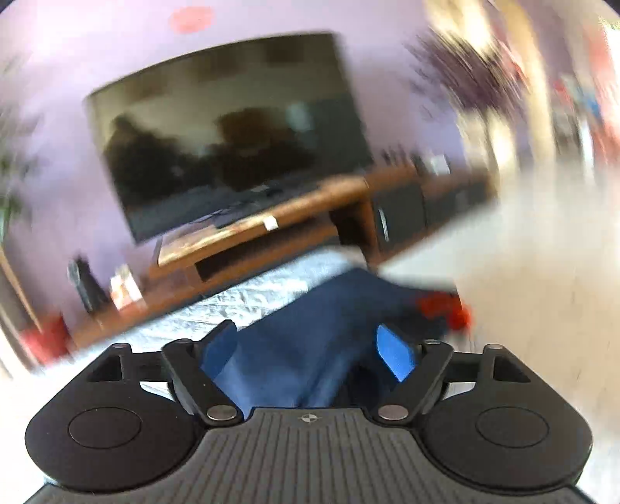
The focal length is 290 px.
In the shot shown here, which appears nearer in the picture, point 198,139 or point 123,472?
point 123,472

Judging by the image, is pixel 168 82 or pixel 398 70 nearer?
pixel 168 82

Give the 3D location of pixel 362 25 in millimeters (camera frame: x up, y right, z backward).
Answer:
(1066, 244, -982)

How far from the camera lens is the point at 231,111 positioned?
2.673 feet

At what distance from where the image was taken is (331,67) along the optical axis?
86.2 cm

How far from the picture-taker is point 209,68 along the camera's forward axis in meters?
0.73

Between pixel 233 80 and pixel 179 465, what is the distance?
0.98 metres

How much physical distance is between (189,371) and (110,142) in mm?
949

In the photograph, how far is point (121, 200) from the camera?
2.560 ft

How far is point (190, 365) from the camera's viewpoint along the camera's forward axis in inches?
3.05

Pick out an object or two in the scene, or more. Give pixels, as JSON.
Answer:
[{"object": "navy garment", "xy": [318, 329]}]

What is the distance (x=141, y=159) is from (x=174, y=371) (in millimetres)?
914

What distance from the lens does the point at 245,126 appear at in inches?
33.52

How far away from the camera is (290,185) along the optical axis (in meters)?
0.97

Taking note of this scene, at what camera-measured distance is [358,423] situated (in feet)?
0.18

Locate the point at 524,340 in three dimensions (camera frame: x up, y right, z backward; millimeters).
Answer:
(-72, 189, -193)

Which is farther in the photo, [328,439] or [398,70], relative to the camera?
[398,70]

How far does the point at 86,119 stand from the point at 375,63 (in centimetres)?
125.6
